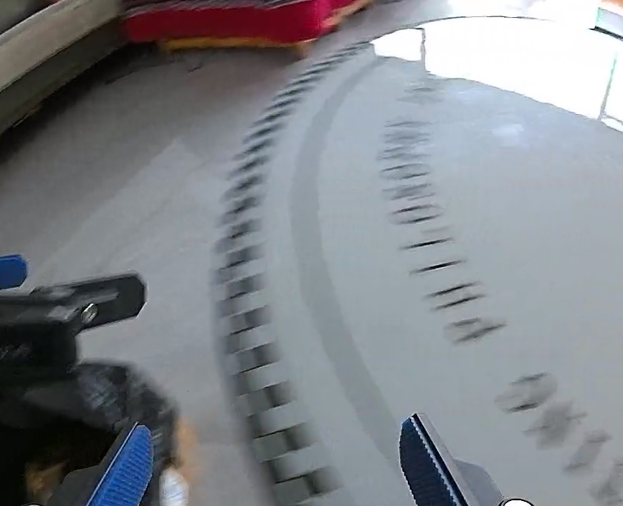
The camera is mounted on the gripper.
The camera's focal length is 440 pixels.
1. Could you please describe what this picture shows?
A gripper with blue-padded fingers is above a pale, glossy surface with a curved checkered border and dark markings, with a black object at the left and red fabric in the background.
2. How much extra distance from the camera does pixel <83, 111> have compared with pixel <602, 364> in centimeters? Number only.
129.5
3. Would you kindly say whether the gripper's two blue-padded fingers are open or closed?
The gripper's fingers are open, with a wide gap between them.
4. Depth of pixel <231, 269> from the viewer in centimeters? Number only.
26.7
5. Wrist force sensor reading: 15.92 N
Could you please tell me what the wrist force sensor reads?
It reads 15.92 N.
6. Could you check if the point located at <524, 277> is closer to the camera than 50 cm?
Yes
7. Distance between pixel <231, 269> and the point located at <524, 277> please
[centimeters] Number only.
17.8
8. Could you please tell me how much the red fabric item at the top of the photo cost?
Sorry, the photo can't show that.
